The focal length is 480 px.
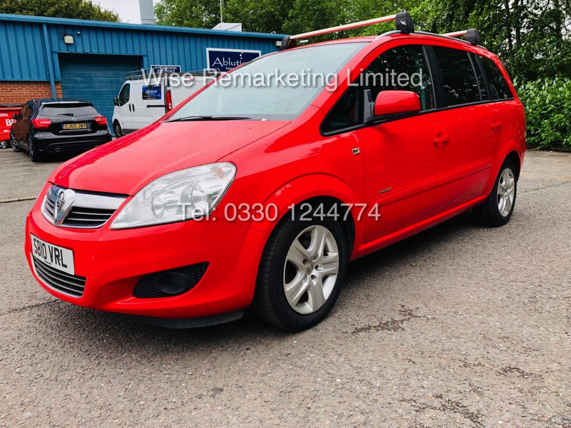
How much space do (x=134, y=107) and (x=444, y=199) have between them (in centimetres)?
1185

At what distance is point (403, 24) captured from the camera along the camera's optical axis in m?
3.59

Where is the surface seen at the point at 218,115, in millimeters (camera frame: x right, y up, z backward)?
(-450, 666, -3249)

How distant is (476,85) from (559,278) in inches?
70.7

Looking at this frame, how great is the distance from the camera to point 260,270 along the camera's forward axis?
2452 mm

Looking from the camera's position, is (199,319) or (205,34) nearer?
(199,319)

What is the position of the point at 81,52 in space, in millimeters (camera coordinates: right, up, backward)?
(-7012, 5562, -16592)

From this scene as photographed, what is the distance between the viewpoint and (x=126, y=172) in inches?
96.6

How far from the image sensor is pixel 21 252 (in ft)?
14.1

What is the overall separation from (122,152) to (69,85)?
16.2 m

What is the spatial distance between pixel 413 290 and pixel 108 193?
2041mm

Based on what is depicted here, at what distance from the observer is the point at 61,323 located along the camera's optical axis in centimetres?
291

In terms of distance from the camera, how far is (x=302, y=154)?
2.62 m

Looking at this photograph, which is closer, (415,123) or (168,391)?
(168,391)

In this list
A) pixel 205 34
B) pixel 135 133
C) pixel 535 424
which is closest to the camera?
pixel 535 424

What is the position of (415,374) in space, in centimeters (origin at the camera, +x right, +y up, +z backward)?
(61, -75, -229)

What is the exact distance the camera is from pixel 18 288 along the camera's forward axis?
3.47 meters

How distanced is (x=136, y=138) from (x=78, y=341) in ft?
4.14

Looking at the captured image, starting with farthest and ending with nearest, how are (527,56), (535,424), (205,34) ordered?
(205,34) > (527,56) > (535,424)

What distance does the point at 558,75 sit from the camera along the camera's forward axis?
1208cm

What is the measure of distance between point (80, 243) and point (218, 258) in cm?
66

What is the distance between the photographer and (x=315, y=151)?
106 inches
